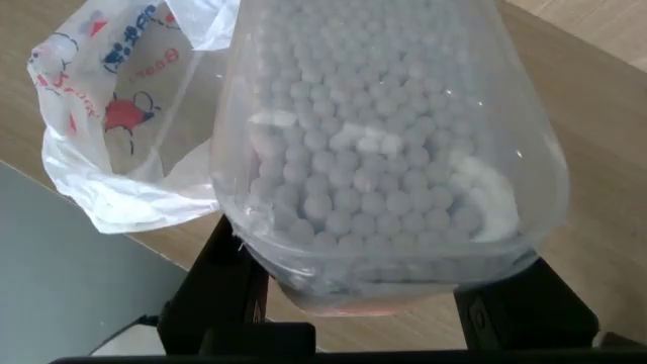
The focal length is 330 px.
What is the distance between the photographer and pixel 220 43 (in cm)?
34.8

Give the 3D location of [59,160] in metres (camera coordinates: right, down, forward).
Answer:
(-0.217, -0.016, 0.269)

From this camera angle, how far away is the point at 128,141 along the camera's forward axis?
370 mm

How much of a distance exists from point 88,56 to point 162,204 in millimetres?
189

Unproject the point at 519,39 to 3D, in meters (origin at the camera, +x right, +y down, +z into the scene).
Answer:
(0.243, -0.169, 0.391)

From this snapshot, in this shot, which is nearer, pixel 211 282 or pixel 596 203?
pixel 211 282

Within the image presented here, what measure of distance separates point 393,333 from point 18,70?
52.5 centimetres

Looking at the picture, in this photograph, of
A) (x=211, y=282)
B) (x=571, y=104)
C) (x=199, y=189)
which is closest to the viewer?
(x=211, y=282)

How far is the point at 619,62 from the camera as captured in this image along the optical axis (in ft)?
1.262

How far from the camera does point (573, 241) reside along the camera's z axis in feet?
1.210

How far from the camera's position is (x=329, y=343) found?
0.349 metres

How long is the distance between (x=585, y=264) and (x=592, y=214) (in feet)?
0.191

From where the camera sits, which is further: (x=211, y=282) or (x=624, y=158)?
(x=624, y=158)

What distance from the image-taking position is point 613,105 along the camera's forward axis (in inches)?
15.09

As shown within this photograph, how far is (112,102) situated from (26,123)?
10.2 cm

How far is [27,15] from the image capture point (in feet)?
1.267

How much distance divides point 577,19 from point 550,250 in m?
0.261

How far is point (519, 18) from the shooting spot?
392 millimetres

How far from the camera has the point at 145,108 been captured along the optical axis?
0.373m

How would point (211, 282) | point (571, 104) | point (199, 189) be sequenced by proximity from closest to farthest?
point (211, 282) → point (199, 189) → point (571, 104)

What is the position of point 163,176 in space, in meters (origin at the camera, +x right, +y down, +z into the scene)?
(-0.176, -0.003, 0.365)

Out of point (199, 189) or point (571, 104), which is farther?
point (571, 104)

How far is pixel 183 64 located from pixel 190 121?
70mm
